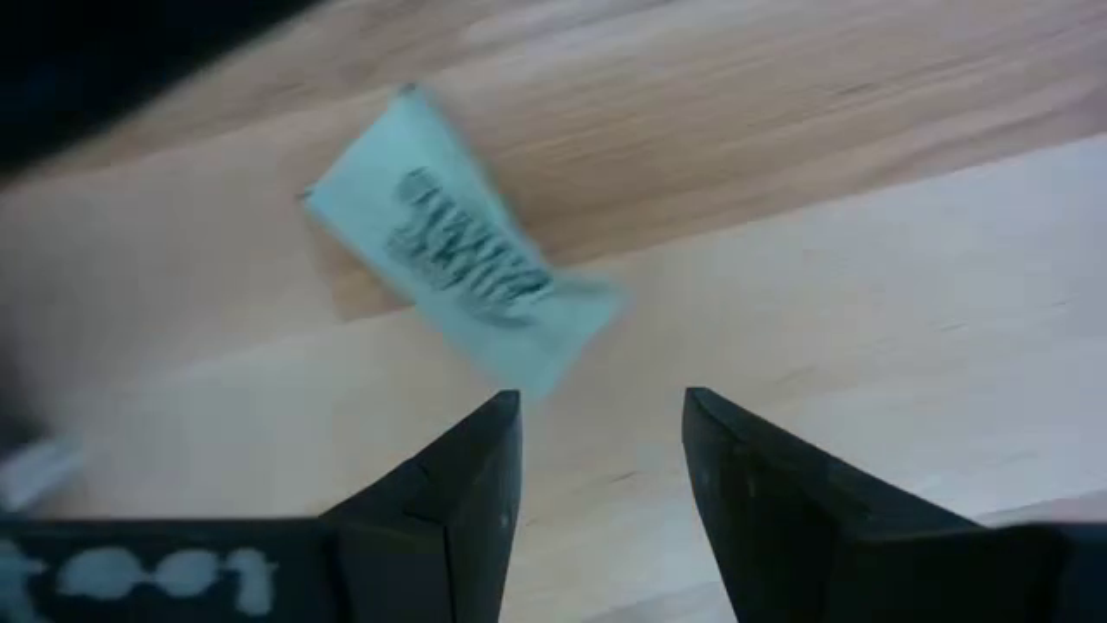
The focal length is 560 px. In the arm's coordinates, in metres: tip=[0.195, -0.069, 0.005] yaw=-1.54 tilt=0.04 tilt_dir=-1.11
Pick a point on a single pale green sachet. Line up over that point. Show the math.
Single pale green sachet: pixel (459, 262)
Going straight down, the gripper lands at: (598, 369)
Offset right in the picture ~ -0.030 m
Offset up in the picture ~ 0.027 m
Picture right, in the arm's axes = (cos(yaw), sin(yaw)) = (cos(-1.54), sin(-1.54)) = (0.031, -1.000)
Picture up, in the arm's axes = (-sin(yaw), cos(yaw)) = (1.000, 0.031)
Move = offset right * picture right + offset up * picture up = -0.030 * (0.031, -1.000) + 0.027 * (1.000, 0.031) = (0.026, 0.031) m
Target = tip + move = (0.195, -0.069) + (0.026, 0.031) = (0.221, -0.038) m
Distance to move = sqrt(0.026**2 + 0.031**2) = 0.040 m
Lined up to begin with (within 0.02 m)? 0.040 >= 0.02, so no
